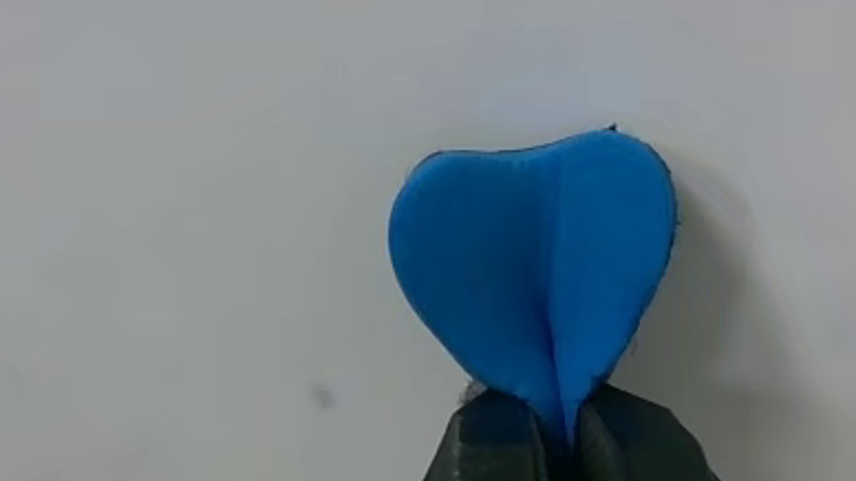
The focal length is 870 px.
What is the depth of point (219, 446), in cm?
12.6
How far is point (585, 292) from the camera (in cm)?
9.1
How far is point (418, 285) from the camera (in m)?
0.091
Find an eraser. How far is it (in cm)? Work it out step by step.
Position in the image: (532, 265)
Opposite edges: (411, 176), (641, 316)
Size in the image = √((641 − 411)² + (316 − 176)²) = 269 px
Physical size ≈ 2.8 cm
Distance from the camera = focal length × physical size / size in the image = 870 × 2.8 / 269 = 9.1 cm
